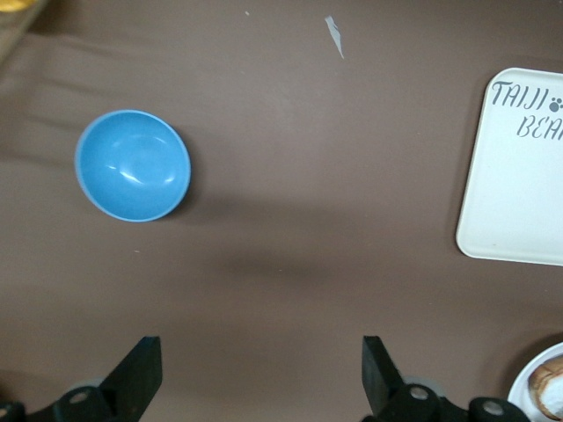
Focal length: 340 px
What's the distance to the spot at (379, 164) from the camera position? 47.4 centimetres
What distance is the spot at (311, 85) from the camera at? 44.9 centimetres
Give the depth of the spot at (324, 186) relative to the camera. 47.7 centimetres
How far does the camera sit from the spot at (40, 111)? 44.1 centimetres
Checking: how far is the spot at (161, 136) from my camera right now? 43.0 centimetres
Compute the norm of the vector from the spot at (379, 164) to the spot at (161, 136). 29.3 centimetres
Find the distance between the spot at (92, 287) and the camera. 49.0 centimetres
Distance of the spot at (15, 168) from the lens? 45.3 centimetres
